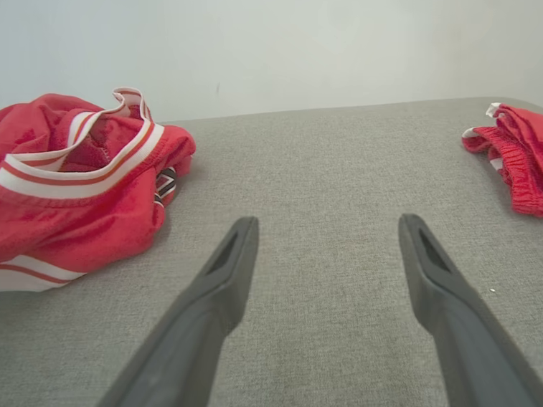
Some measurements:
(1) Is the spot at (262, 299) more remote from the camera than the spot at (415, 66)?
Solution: no
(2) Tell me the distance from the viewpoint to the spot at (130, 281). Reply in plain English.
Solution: The spot at (130, 281) has a depth from the camera of 249 mm.
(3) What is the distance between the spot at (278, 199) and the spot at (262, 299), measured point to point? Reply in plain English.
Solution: From the spot at (278, 199) to the spot at (262, 299) it is 98 mm.
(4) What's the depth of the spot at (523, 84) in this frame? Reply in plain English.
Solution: The depth of the spot at (523, 84) is 581 mm.
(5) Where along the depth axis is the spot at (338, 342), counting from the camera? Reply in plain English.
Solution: The spot at (338, 342) has a depth from the camera of 188 mm.
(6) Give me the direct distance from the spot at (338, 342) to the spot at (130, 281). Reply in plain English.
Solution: The distance from the spot at (338, 342) to the spot at (130, 281) is 144 mm.
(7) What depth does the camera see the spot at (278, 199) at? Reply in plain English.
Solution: The spot at (278, 199) is at a depth of 293 mm.
